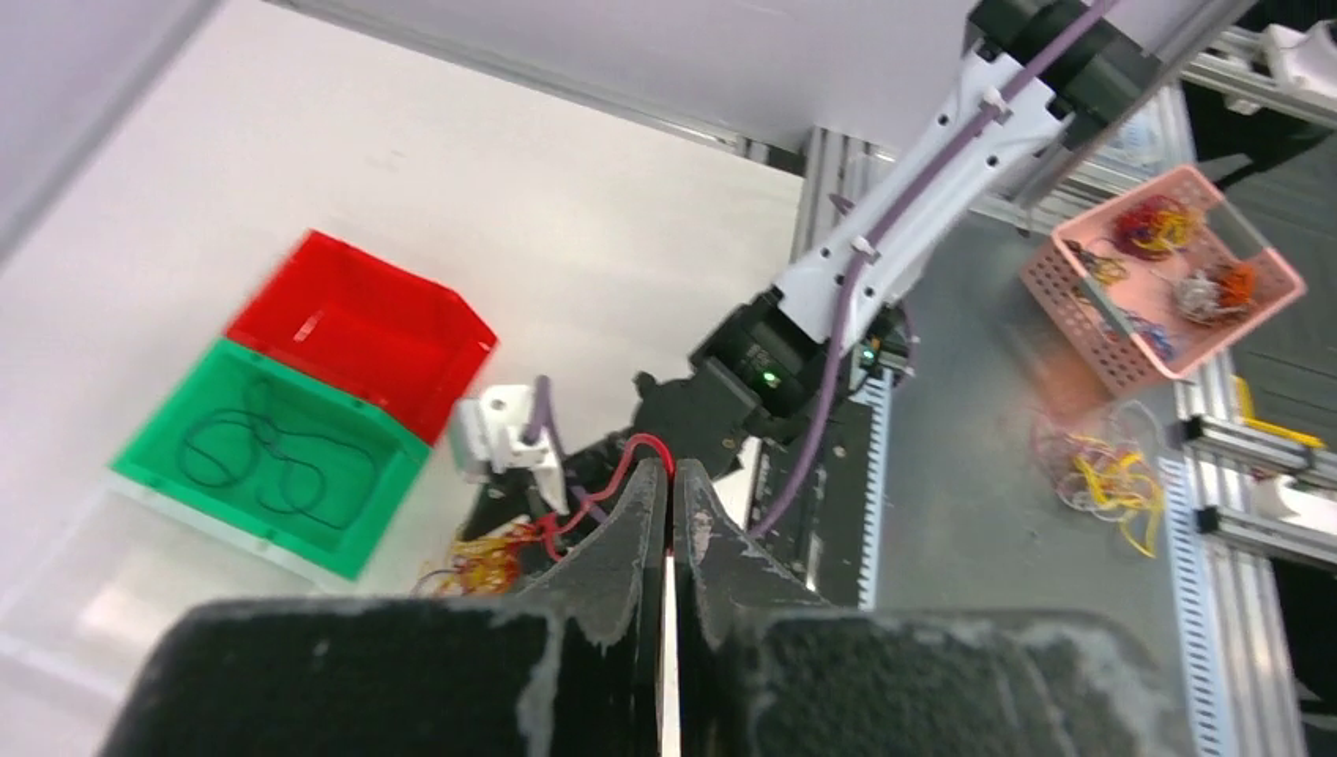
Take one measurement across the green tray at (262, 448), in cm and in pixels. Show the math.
True span ≈ 12.1 cm
Edges: (239, 527), (308, 377)
Span in pixels = sqrt((308 - 239)^2 + (527 - 377)^2) = 165 px
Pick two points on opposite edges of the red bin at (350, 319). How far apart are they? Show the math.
True span ≈ 18.2 cm
Edges: (271, 278), (469, 382)
Span in pixels = sqrt((469 - 271)^2 + (382 - 278)^2) = 224 px
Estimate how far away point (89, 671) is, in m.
0.49
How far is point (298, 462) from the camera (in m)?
0.58
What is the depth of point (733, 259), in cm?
77.2
